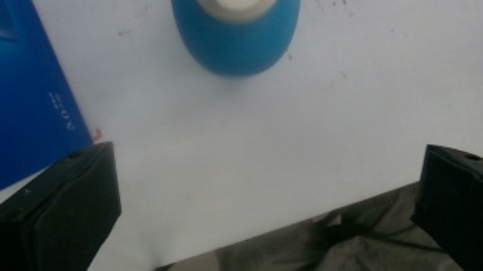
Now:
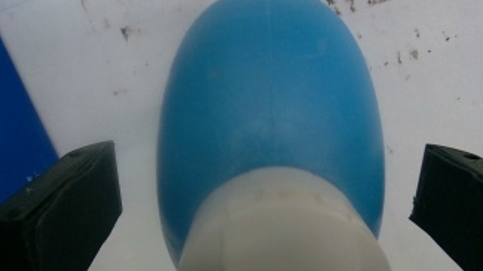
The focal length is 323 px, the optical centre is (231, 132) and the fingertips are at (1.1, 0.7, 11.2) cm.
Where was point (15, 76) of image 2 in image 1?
[38, 19]
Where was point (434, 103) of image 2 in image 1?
[374, 35]
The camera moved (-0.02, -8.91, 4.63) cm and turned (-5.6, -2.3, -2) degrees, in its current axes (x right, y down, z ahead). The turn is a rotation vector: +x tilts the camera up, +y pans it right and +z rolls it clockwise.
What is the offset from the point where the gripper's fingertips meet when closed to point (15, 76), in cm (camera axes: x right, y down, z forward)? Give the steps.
Match in image 1: (38, 19)
Lens distortion: small
With the camera's turn undone = (38, 19) rotated by (5.6, 2.3, 2) degrees = (52, -21)
Parallax in y = -21 − 76 = -97 px
Pixels from centre = -21 − 132 = -153 px
Depth = (focal length × move down − pixels from centre × move ahead) / parallax = (323 × (-8.91) − (-153) × 4.63) / (-97) = (-2877.93 − (-708.39)) / (-97) = -2169.54 / (-97) = 22.4 cm
Right of the camera ≈ -15.2 cm
Down from the camera ≈ -3.9 cm
From the fingertips = (right, down, depth) − fingertips = (-15.2, -3.9, 22.4) − (1.1, 0.7, 11.2) = (-16.3, -4.6, 11.2) cm
Between the fingers? no
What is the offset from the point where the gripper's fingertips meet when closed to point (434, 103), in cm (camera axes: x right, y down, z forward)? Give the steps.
Match in image 1: (374, 35)
Lens distortion: small
With the camera's turn undone = (374, 35) rotated by (5.6, 2.3, 2) degrees = (399, 3)
Parallax in y = 3 − 103 = -100 px
Pixels from centre = 3 − 132 = -129 px
Depth = (focal length × move down − pixels from centre × move ahead) / parallax = (323 × (-8.91) − (-129) × 4.63) / (-100) = (-2877.93 − (-597.27)) / (-100) = -2280.66 / (-100) = 22.8 cm
Right of the camera ≈ 14.5 cm
Down from the camera ≈ -2.0 cm
From the fingertips = (right, down, depth) − fingertips = (14.5, -2.0, 22.8) − (1.1, 0.7, 11.2) = (13.4, -2.7, 11.6) cm
Between the fingers? no
